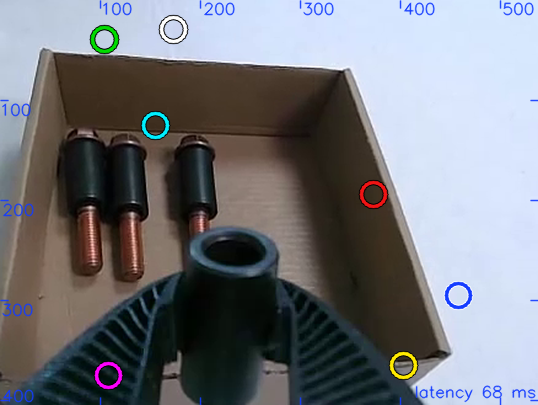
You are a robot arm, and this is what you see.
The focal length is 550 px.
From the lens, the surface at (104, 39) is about 13.3in away.
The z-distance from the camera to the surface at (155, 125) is 11.4in.
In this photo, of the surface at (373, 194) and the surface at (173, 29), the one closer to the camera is the surface at (373, 194).
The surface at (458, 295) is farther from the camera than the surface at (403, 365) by 2.8in.
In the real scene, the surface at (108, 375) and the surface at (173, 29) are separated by 11.8in, point to point.
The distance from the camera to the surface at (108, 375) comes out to 3.7in.
